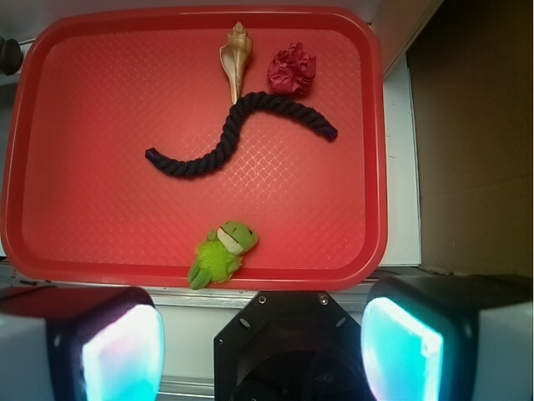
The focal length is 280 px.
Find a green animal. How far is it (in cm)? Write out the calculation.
Position in the image: (219, 258)
Edges: (193, 288), (244, 225)
Apparent span = sqrt((244 - 193)^2 + (288 - 225)^2) = 81 px
True span ≈ 7.5 cm
Depth = focal length * true span / apparent span = 280 * 7.5 / 81 = 25.9 cm
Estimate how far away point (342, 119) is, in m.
0.29
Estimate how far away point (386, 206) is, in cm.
26.8
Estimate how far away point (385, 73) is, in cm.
28.5
